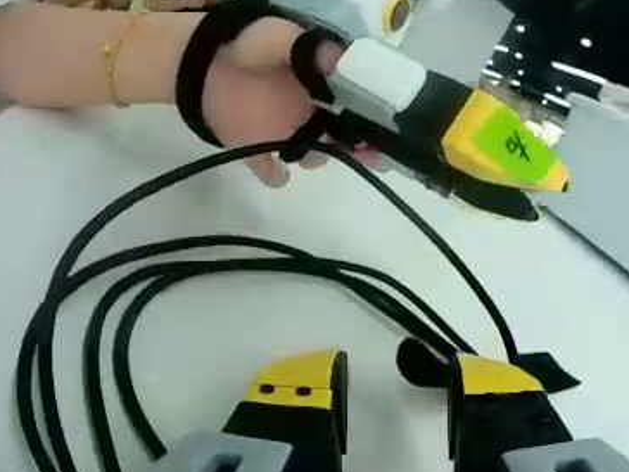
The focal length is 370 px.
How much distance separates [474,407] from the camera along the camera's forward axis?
0.074 meters

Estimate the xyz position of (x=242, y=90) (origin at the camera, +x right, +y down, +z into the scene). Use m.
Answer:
(-0.040, -0.072, 0.176)

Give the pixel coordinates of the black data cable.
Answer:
(158,282)

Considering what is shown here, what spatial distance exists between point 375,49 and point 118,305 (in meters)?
0.140

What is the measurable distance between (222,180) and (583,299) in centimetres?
36.6

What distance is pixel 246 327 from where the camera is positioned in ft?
0.465

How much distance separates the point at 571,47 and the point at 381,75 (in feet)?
18.696

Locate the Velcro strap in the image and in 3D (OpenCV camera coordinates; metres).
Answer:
(425, 363), at (0.048, 0.061, 0.158)

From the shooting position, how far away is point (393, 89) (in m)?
0.128

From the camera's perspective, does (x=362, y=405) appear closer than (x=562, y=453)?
No

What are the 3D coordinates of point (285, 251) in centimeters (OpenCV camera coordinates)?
(-1.5, 0.8, 19.7)

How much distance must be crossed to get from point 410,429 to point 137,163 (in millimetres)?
200

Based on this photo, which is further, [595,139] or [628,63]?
[628,63]

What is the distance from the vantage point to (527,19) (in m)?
4.068

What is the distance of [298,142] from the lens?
6.94 inches

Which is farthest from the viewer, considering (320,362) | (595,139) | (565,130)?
(565,130)

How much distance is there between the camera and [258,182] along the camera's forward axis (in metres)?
0.257

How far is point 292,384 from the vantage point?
0.304ft

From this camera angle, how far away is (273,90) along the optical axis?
17.6 cm
